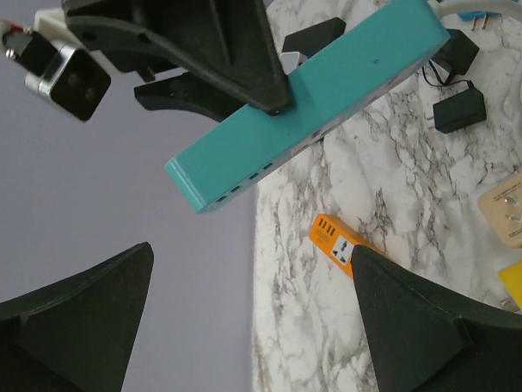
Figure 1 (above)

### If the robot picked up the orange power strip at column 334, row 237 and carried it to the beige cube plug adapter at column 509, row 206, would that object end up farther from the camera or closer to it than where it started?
closer

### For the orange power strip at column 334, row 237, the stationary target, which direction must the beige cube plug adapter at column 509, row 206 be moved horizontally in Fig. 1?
left

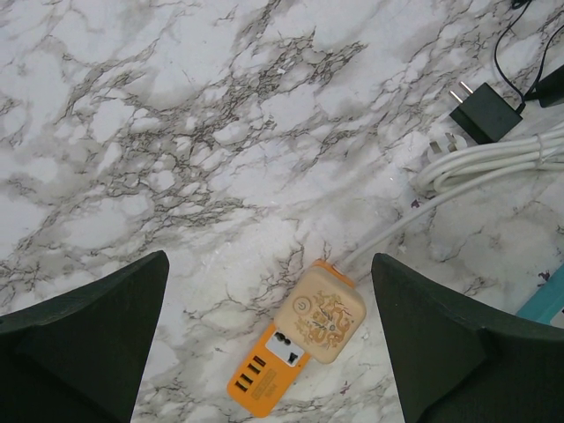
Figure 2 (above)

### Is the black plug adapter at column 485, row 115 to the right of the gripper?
yes

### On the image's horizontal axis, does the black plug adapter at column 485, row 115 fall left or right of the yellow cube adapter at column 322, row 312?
right

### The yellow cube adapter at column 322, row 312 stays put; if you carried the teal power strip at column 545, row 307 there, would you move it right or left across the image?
left

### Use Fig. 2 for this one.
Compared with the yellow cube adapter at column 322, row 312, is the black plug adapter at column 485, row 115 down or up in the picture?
up

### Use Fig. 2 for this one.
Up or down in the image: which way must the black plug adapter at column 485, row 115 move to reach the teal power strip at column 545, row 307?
down

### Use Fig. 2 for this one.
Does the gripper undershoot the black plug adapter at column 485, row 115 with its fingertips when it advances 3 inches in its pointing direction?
yes

